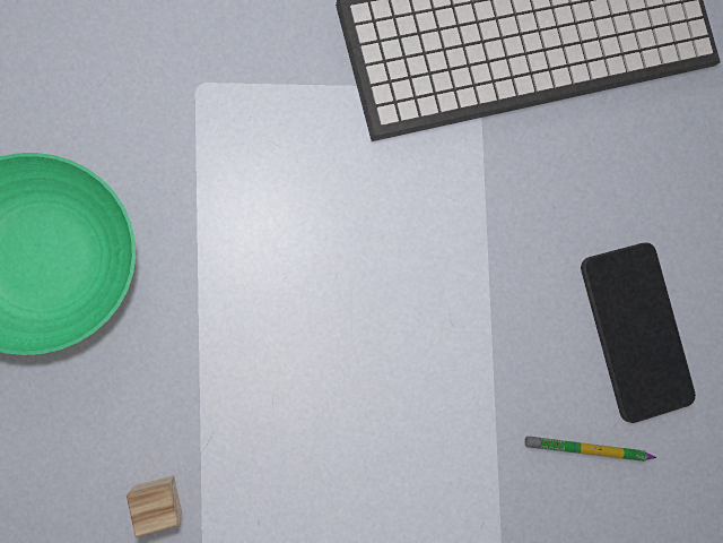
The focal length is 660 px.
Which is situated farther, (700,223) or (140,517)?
(700,223)

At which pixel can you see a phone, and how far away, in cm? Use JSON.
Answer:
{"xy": [637, 332], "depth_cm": 61.9}

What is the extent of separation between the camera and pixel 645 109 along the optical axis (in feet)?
2.120

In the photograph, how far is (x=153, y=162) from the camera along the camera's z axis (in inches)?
22.51

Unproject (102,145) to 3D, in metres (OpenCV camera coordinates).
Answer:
(-0.222, -0.108, 0.566)

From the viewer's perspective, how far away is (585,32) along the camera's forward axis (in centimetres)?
62.3

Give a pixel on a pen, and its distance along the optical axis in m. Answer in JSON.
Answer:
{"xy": [588, 448], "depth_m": 0.601}

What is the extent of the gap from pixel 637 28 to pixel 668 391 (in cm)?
34.6

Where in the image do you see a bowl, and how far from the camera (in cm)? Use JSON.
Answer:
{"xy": [59, 252], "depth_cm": 55.1}

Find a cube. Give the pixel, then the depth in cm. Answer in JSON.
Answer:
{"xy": [154, 506], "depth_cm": 52.0}

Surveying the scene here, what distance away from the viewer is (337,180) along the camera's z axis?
594mm

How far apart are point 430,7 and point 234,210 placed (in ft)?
0.845

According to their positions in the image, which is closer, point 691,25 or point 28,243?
point 28,243

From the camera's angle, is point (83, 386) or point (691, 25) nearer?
point (83, 386)

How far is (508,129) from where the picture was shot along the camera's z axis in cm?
62.3

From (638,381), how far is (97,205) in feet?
1.663

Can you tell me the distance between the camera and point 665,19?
637mm

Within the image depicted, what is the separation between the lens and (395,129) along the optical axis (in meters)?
0.592

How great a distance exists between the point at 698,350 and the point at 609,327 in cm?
9.9

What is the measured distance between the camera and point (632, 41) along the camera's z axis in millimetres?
630

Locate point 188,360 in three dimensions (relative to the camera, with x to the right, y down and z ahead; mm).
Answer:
(-148, 76, 564)
